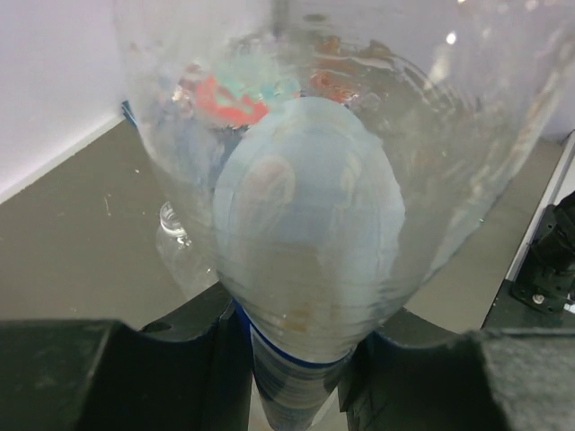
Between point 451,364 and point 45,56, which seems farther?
point 45,56

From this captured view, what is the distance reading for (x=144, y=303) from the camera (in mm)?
489

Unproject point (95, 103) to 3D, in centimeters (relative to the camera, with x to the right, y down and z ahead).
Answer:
(-36.4, -20.8, 64.5)

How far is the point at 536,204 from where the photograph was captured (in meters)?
0.601

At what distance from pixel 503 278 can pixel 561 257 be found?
79mm

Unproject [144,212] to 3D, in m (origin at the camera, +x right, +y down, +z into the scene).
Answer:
(-0.240, -0.006, 0.567)

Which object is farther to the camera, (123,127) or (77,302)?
(123,127)

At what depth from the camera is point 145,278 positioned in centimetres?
50.8

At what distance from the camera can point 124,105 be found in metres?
0.685

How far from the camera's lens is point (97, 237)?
21.29 inches

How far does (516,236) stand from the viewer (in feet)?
1.854

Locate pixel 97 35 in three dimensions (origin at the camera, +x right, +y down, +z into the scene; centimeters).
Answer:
(-32.7, -30.3, 58.3)

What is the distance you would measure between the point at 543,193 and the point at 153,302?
0.670m

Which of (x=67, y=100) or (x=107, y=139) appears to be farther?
(x=107, y=139)

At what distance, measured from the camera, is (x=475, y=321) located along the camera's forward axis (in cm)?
49.0

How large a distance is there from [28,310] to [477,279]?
64.6 cm

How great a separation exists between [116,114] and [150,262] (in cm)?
34.2

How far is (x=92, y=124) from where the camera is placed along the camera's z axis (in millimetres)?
659

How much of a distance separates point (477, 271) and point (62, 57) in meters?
0.735

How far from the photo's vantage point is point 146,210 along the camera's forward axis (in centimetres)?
56.9

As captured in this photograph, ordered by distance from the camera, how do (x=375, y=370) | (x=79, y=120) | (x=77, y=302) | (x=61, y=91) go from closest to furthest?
1. (x=375, y=370)
2. (x=77, y=302)
3. (x=61, y=91)
4. (x=79, y=120)

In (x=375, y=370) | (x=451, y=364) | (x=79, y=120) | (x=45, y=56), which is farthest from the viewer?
(x=79, y=120)

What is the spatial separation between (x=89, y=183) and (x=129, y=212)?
10.1 cm
